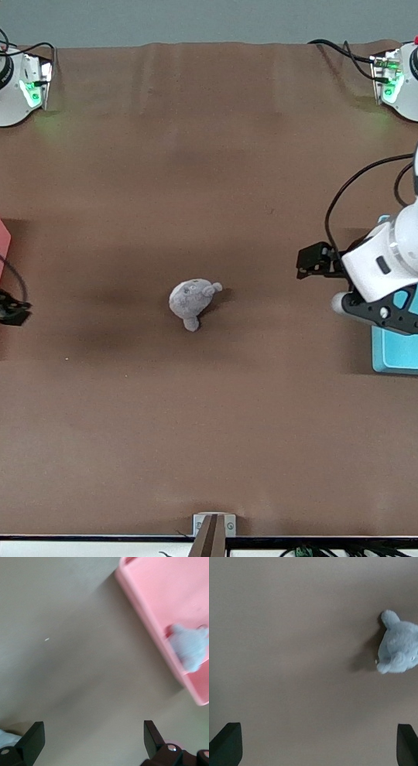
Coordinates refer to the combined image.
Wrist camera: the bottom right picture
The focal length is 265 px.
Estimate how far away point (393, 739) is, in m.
0.55
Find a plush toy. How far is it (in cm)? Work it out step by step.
Pixel: (404, 648)
Edge pixels: (403, 672), (408, 621)
Size in the image = √((408 - 403)² + (672 - 621)²) = 51 px
Real size ≈ 8.7 cm
Distance from the camera = focal length × real size / size in the image = 265 × 8.7 / 51 = 45.2 cm
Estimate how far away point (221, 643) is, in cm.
40.0
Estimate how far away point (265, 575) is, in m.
0.41
